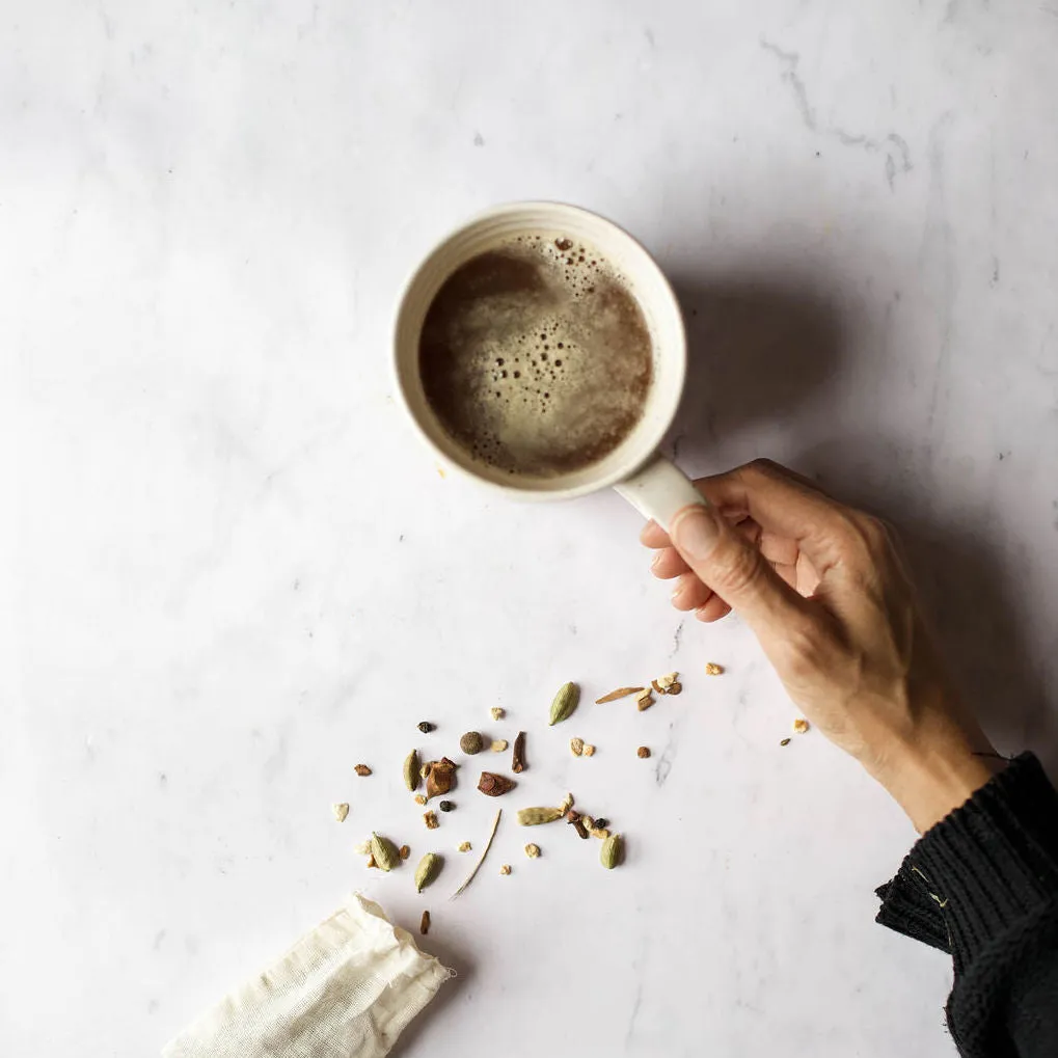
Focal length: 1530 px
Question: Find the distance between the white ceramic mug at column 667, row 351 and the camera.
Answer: That's 46.2 cm.

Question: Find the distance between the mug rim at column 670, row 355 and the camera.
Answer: That's 46.0 cm.

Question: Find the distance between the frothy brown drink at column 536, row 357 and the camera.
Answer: That's 47.6 cm.

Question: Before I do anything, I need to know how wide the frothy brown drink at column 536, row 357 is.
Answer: My estimate is 7.4 cm.

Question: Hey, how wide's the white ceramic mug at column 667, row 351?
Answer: Probably around 8.7 cm.

